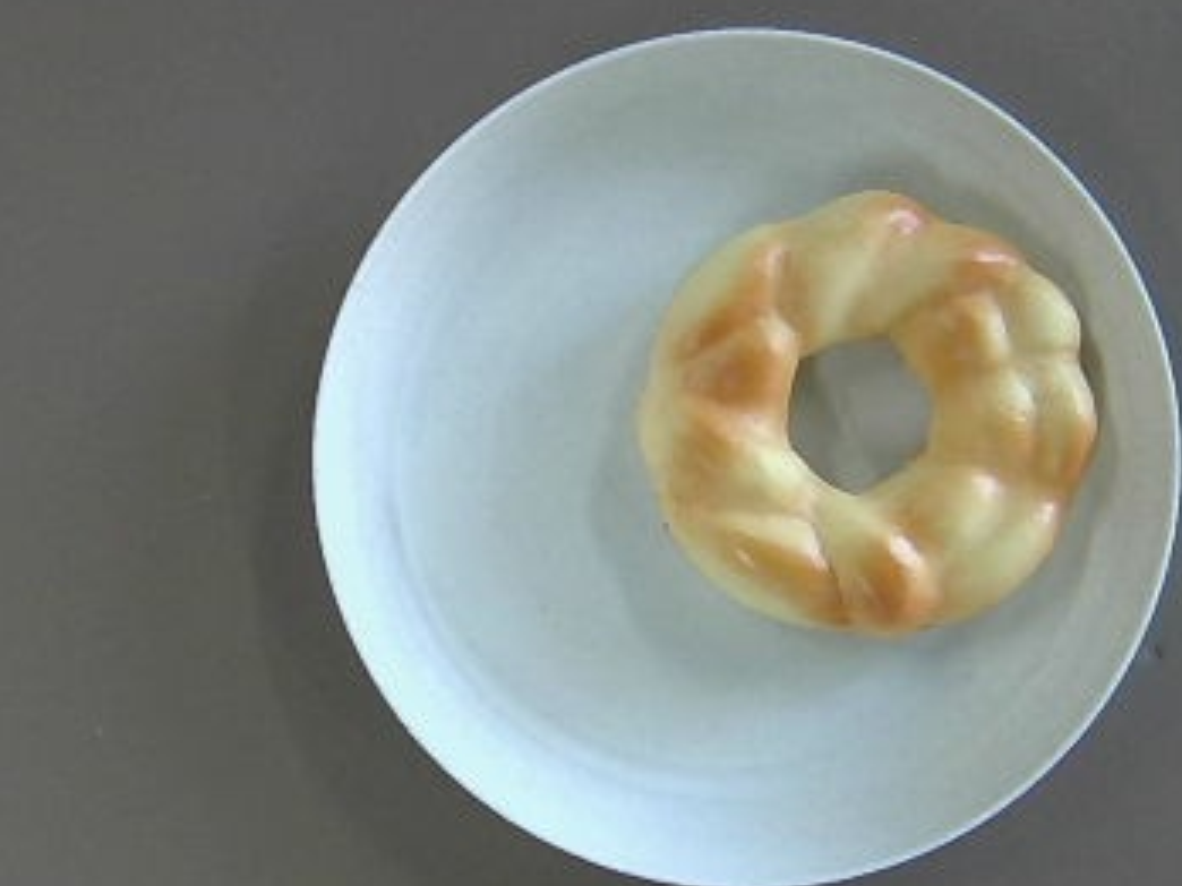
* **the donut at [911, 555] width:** 103 mm
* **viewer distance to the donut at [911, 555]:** 365 mm
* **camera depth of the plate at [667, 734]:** 385 mm
